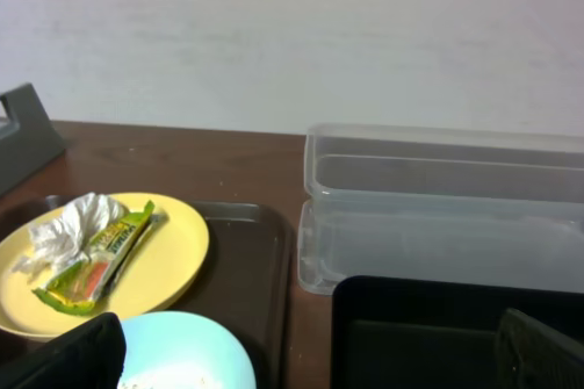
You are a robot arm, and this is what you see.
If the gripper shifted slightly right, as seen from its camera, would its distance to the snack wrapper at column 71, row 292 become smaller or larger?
larger
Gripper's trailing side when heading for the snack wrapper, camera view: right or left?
right
